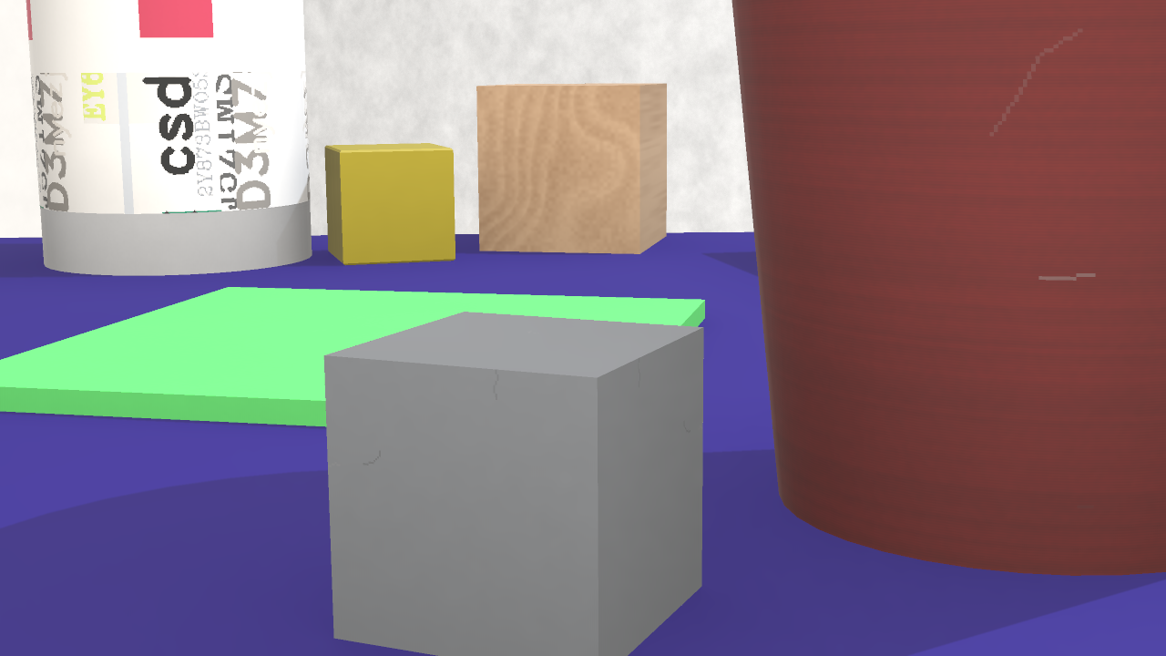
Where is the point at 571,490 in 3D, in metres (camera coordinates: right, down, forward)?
(-0.001, 0.013, 0.122)

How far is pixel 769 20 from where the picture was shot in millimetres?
155

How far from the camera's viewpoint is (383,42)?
3.377 m

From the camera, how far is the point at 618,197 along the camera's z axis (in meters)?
0.405

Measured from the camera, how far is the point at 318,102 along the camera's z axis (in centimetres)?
352.6

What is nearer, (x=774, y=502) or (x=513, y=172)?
(x=774, y=502)

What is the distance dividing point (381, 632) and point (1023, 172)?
0.233 ft

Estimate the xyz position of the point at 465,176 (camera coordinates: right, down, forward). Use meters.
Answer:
(-0.252, -0.327, 3.288)

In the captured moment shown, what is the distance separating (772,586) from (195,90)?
25.8 cm

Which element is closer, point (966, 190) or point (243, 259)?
point (966, 190)

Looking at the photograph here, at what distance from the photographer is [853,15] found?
145 mm

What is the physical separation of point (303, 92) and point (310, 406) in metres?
0.199

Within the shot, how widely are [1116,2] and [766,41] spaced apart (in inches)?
1.41

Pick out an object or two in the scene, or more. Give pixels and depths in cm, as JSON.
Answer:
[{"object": "cube", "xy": [515, 485], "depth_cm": 12.4}]

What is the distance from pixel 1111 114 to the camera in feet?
0.449

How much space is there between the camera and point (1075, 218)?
140 mm

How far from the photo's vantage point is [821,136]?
0.151 meters

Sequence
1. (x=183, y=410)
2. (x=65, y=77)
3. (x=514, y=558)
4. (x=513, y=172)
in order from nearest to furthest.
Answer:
1. (x=514, y=558)
2. (x=183, y=410)
3. (x=65, y=77)
4. (x=513, y=172)
